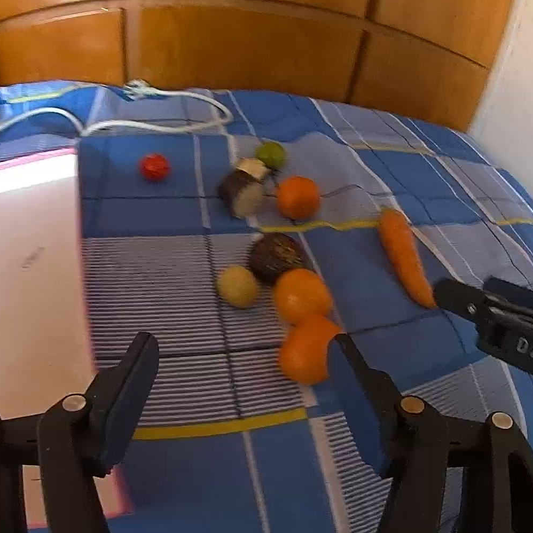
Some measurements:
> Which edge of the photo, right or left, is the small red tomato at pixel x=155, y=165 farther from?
Right.
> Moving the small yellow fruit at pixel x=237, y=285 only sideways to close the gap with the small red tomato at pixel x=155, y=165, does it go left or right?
Left.
